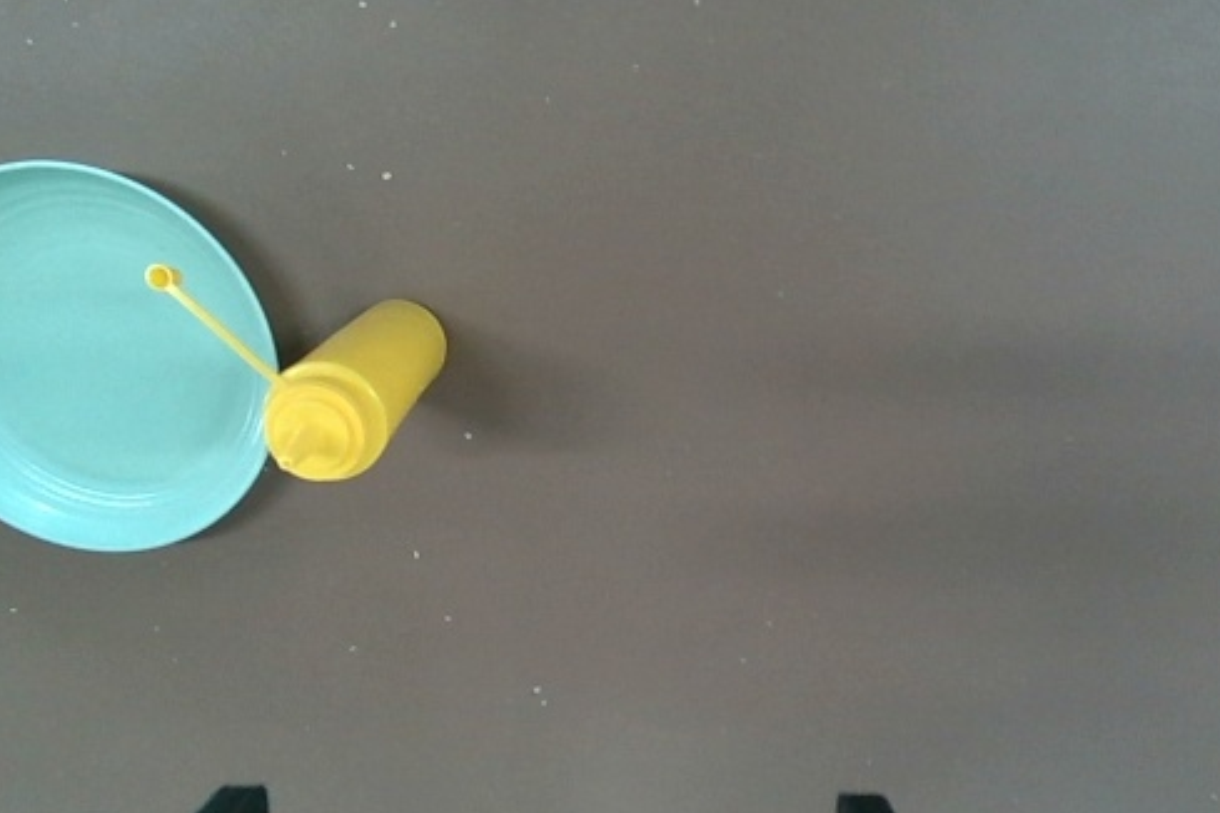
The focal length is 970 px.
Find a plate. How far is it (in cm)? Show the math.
Pixel: (56, 385)
Edges: (53, 543), (93, 168)
Size in the image = sqrt((93 - 53)^2 + (543 - 168)^2) = 377 px
Actual size: about 19.7 cm
Distance from the camera = focal length * actual size / size in the image = 970 * 19.7 / 377 = 50.7 cm
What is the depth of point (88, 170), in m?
0.45
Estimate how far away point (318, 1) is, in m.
0.44
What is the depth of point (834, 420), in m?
0.51
